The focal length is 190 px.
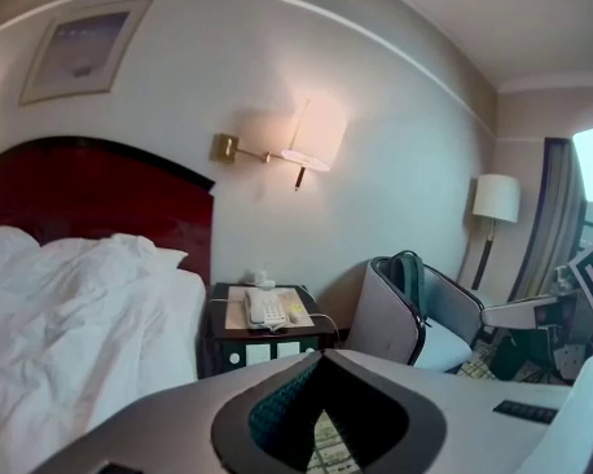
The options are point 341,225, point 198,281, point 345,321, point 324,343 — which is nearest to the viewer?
point 324,343

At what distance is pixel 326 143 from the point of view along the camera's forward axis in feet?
2.66

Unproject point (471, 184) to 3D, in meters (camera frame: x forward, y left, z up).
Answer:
(1.462, -1.697, 0.554)

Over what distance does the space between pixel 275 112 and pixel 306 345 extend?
3.617 ft

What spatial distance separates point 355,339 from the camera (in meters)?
1.14

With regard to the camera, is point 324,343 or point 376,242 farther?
point 376,242

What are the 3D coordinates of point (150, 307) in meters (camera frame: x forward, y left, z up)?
(0.466, 0.408, -0.186)

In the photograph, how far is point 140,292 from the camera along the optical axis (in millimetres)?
493

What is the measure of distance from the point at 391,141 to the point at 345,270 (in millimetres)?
910

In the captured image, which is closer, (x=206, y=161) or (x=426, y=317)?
(x=206, y=161)

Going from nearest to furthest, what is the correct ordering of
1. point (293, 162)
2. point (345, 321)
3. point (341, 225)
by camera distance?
point (293, 162) → point (341, 225) → point (345, 321)

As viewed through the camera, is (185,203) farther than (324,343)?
Yes

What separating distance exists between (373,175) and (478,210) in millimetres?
1193

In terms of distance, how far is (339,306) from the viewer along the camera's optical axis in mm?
1313

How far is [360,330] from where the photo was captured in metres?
1.10

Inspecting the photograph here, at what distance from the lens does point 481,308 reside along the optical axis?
848mm

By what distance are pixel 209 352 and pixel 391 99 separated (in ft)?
5.50

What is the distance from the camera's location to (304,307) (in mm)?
918

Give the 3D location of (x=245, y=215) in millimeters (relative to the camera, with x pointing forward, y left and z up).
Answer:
(1009, 264, 111)

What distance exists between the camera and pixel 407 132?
114.8 centimetres

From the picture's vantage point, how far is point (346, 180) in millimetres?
1112

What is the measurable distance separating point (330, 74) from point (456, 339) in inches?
70.07

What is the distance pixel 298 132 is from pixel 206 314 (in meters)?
0.84
